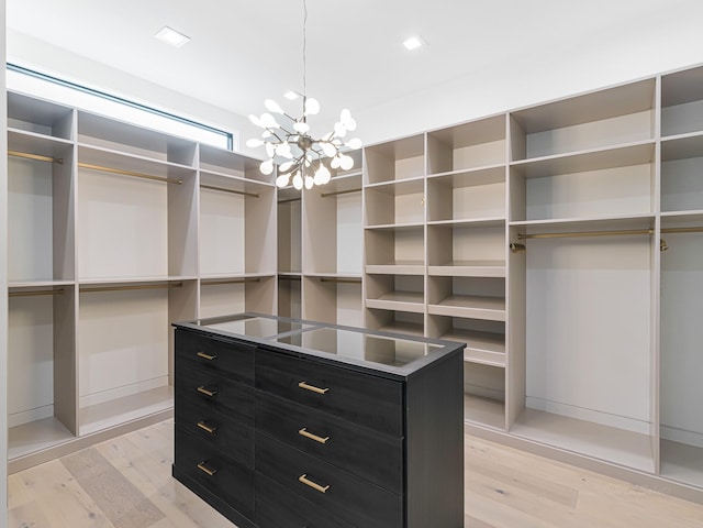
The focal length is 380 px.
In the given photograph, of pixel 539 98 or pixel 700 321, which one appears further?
pixel 539 98

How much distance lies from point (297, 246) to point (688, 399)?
381cm

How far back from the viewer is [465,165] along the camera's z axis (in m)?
3.37

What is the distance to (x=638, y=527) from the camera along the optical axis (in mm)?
1854

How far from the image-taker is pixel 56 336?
290 centimetres

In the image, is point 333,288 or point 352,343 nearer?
point 352,343

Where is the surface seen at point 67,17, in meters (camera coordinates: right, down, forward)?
(-1.92, -1.67, 2.55)

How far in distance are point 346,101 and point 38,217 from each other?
9.53 feet

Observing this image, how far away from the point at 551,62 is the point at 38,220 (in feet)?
13.7

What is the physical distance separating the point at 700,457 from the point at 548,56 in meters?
2.98

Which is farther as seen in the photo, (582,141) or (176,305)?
(176,305)

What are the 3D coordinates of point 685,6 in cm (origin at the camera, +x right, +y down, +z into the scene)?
(219, -168, 246)

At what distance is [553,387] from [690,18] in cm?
273

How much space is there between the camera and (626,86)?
2.25 m

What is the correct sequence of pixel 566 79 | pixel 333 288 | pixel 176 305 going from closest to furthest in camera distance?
pixel 566 79, pixel 176 305, pixel 333 288

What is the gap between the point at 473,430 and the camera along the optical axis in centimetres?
285

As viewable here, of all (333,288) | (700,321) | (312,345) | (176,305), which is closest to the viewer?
(312,345)

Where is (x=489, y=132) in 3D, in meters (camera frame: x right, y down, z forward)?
(1.10, -1.04, 3.00)

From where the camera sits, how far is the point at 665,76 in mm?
2129

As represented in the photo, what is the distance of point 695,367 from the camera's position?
2.47 metres

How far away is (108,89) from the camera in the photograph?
321 cm

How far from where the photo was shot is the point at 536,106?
8.35ft

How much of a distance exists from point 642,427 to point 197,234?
3782 mm
